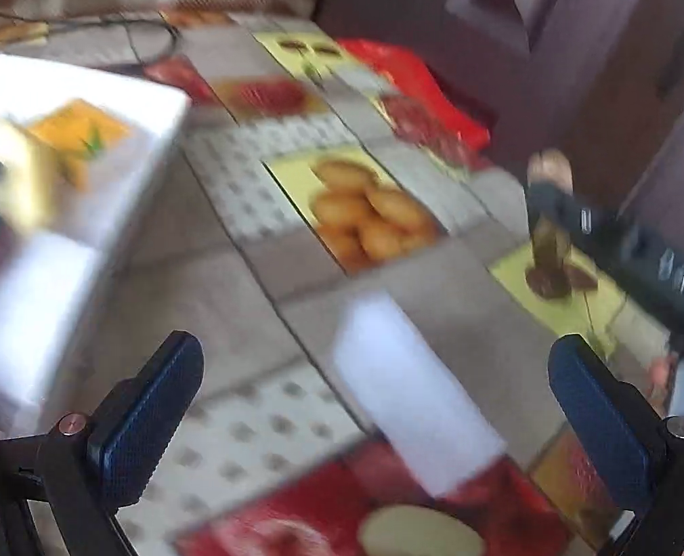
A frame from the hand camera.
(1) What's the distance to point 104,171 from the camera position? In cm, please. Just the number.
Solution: 22.2
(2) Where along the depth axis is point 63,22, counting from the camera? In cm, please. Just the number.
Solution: 36.5
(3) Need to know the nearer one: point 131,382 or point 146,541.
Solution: point 131,382
